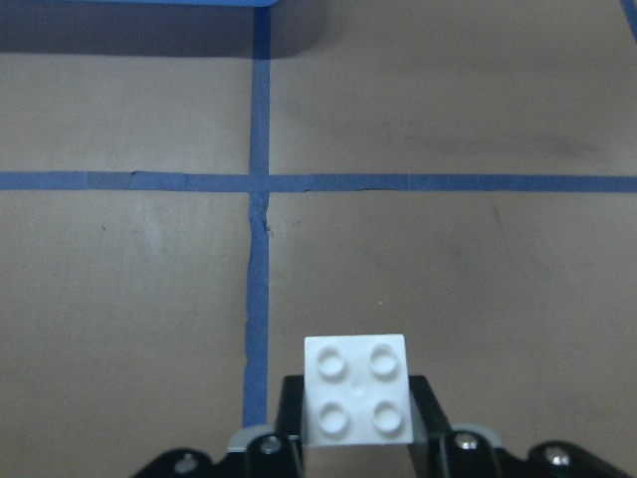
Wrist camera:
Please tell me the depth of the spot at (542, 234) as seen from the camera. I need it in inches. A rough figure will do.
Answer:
Approximately 9 inches.
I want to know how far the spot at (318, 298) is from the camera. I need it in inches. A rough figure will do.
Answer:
The depth is 8 inches.
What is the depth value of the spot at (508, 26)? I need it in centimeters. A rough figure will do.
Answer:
29 centimeters from the camera.
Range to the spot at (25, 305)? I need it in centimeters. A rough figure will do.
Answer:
20 centimeters from the camera.
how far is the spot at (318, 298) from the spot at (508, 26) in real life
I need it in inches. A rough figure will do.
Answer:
It's about 8 inches.
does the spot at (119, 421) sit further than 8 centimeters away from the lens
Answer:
Yes
